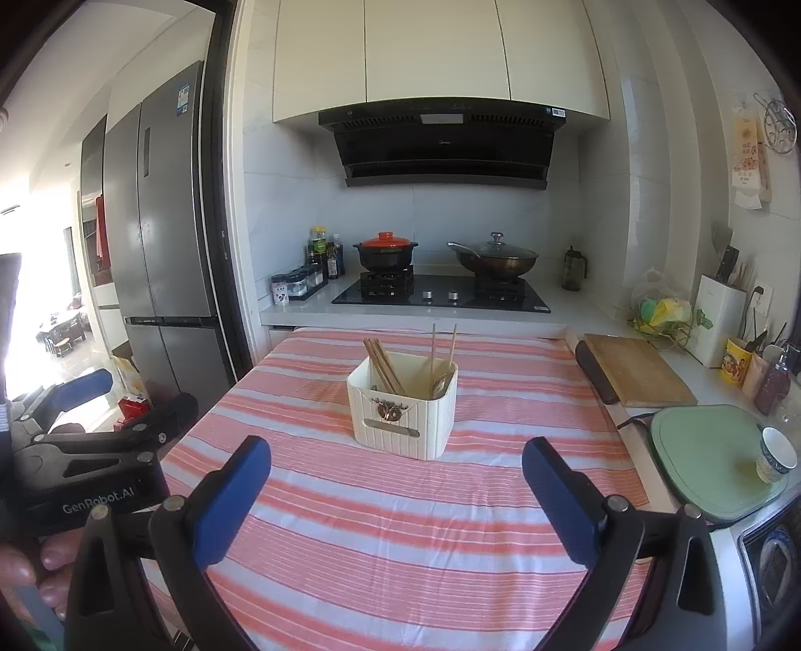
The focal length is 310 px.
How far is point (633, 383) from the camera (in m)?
0.50
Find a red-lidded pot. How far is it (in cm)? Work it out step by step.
Pixel: (386, 251)
Endpoints: (358, 252), (412, 252)
Apparent span = 412 − 358 = 54 px
Actual span ≈ 20.6 cm
Distance = focal length × actual span ÷ apparent span = 310 × 20.6 ÷ 54 = 118.3 cm
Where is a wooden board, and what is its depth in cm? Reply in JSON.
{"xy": [636, 371], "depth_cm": 53.4}
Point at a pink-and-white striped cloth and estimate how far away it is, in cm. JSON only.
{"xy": [401, 526], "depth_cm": 36.7}
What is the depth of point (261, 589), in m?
0.26
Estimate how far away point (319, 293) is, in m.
1.18
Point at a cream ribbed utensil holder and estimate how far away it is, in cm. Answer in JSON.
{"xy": [403, 418], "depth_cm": 45.5}
